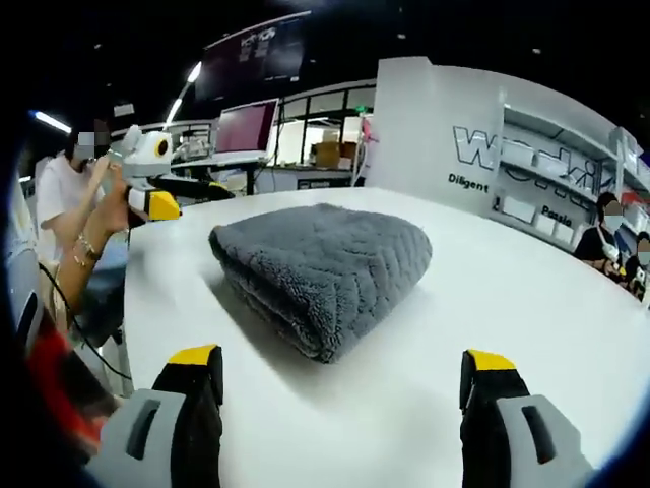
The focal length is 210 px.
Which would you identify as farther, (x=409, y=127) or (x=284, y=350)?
(x=409, y=127)

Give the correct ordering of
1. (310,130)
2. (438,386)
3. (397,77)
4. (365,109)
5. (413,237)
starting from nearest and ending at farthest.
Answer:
(438,386), (413,237), (397,77), (365,109), (310,130)

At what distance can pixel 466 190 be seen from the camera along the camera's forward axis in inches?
85.69

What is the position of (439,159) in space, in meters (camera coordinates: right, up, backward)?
(1.260, 1.157, -2.248)

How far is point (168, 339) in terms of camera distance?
0.416 ft

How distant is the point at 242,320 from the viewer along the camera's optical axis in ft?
0.548

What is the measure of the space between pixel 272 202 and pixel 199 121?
20.744 ft

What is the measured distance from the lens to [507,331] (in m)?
0.169

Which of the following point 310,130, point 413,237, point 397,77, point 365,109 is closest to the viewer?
point 413,237

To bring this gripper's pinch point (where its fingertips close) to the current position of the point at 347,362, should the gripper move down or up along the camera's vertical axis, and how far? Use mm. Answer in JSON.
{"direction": "down", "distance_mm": 24}

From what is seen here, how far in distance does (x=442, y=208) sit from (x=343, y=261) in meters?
0.833

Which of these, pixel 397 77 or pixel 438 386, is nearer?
pixel 438 386

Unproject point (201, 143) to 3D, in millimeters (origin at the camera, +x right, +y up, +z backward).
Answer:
(-2574, 2085, -3108)

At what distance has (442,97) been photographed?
1901 millimetres

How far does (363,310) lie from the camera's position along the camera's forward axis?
13.4cm

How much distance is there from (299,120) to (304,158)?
0.903m

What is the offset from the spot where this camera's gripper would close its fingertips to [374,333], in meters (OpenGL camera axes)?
(0.021, -0.013, -0.044)

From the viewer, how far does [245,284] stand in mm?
154

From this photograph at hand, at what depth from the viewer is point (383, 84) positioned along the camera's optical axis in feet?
7.120

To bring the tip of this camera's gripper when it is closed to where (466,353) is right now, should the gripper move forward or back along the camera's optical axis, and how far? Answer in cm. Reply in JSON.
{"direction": "back", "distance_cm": 3.7}

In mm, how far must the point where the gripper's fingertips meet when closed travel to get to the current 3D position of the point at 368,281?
41

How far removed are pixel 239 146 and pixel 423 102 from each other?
96.79 inches

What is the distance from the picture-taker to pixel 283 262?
5.57 inches

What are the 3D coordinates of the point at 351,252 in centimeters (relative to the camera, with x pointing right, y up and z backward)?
(1.1, 0.0, -15.8)

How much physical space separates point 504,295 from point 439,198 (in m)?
2.512

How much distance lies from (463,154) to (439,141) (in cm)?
33.7

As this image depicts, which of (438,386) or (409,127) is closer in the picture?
(438,386)
